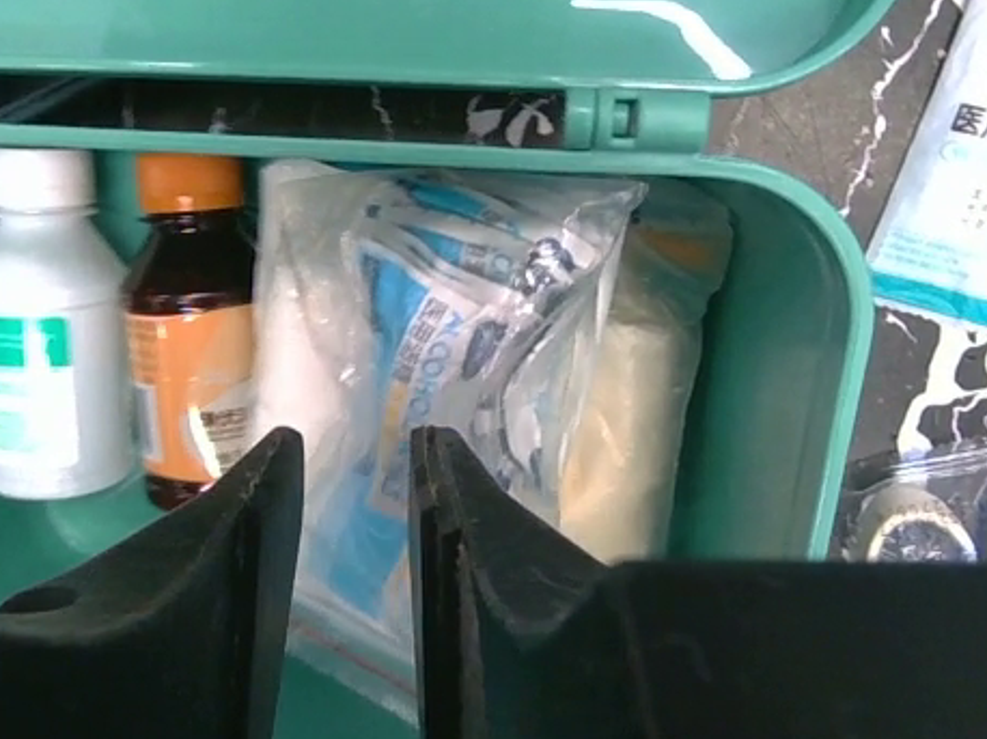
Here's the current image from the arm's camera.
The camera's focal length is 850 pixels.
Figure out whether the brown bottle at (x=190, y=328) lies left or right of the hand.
left

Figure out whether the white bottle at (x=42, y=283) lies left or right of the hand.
left

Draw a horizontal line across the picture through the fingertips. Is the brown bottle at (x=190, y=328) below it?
no

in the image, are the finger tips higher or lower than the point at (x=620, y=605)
higher

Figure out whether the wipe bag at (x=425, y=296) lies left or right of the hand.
right

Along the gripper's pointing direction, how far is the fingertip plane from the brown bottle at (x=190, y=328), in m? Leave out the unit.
0.062

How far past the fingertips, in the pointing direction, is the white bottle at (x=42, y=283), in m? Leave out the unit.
0.077

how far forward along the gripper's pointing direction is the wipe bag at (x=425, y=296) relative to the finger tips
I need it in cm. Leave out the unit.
2.5

